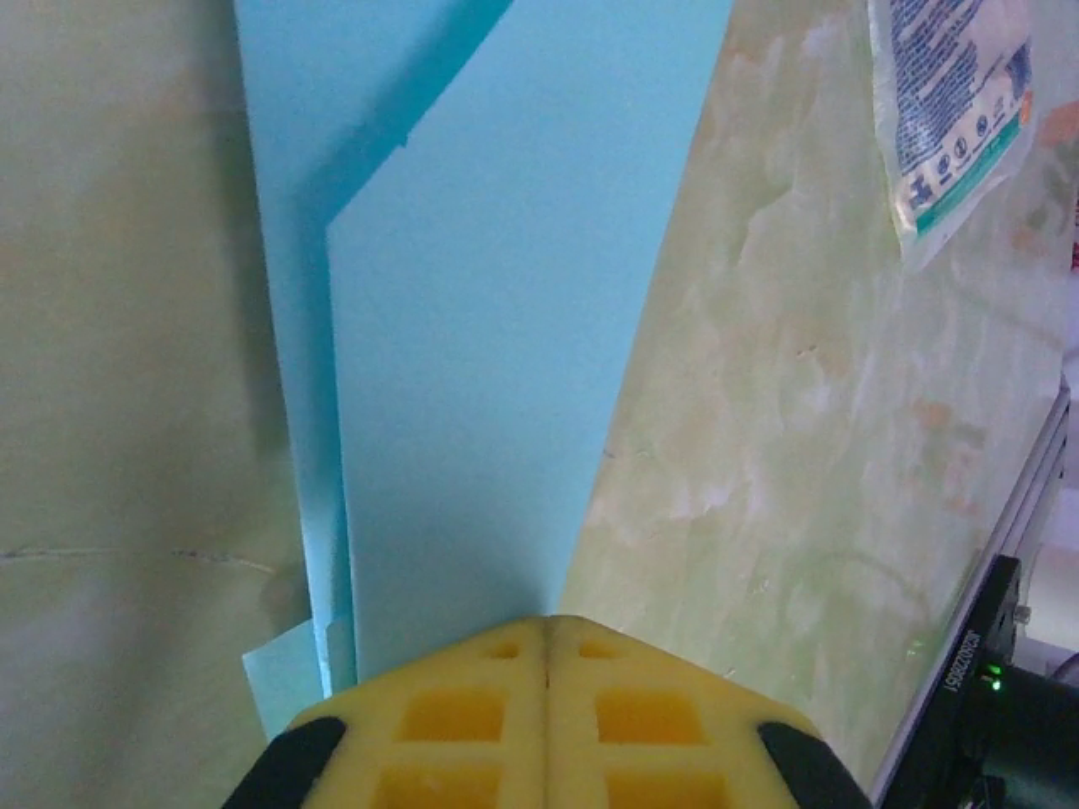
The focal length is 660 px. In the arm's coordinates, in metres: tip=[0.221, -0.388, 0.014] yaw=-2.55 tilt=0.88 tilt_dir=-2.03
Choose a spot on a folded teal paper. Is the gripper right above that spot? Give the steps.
Folded teal paper: pixel (489, 337)
Going straight down, the gripper lands at: (545, 610)
Gap right in the picture: about -0.012 m
Gap up in the picture: about 0.039 m
Picture right, in the arm's axes = (cos(yaw), sin(yaw)) = (cos(-2.55), sin(-2.55)) = (-0.830, -0.558)
Picture up, in the arm's axes = (-sin(yaw), cos(yaw)) = (0.558, -0.830)
Move = gap right * picture right + gap up * picture up = -0.012 * (-0.830, -0.558) + 0.039 * (0.558, -0.830) = (0.032, -0.026) m
Target = tip + move = (0.221, -0.388) + (0.032, -0.026) = (0.253, -0.414) m
Distance to move = sqrt(0.032^2 + (-0.026)^2) = 0.041 m
Lined up (within 0.02 m)? 0.041 >= 0.02, so no
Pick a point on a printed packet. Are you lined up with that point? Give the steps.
Printed packet: pixel (953, 118)
Going straight down, the gripper lands at: (545, 610)
Gap right in the picture: about 0.147 m
Gap up in the picture: about 0.099 m
Picture right, in the arm's axes = (cos(yaw), sin(yaw)) = (cos(-2.55), sin(-2.55)) = (-0.830, -0.558)
Picture up, in the arm's axes = (-sin(yaw), cos(yaw)) = (0.558, -0.830)
Move = gap right * picture right + gap up * picture up = 0.147 * (-0.830, -0.558) + 0.099 * (0.558, -0.830) = (-0.067, -0.164) m
Target = tip + move = (0.221, -0.388) + (-0.067, -0.164) = (0.154, -0.552) m
Distance to move = sqrt((-0.067)^2 + (-0.164)^2) = 0.177 m
Lined up (within 0.02 m)? 0.177 >= 0.02, so no
